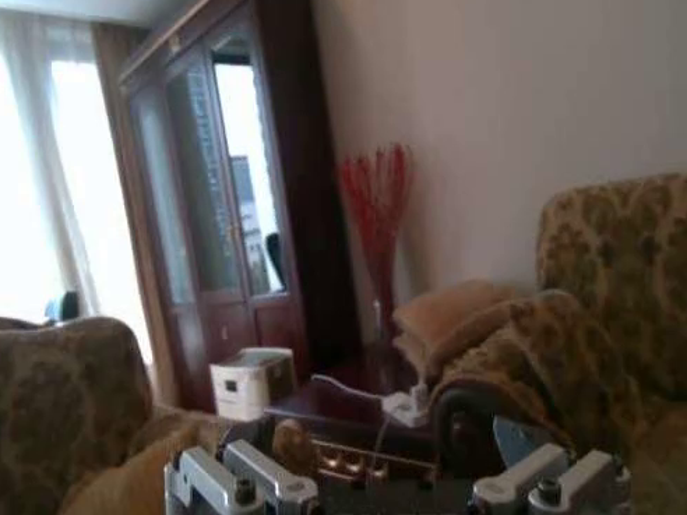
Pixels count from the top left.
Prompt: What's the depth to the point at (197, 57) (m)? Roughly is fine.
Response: 2.7

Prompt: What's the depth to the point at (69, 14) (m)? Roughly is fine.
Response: 3.1

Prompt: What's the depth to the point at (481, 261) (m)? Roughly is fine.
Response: 2.1

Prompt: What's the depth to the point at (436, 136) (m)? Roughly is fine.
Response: 2.2

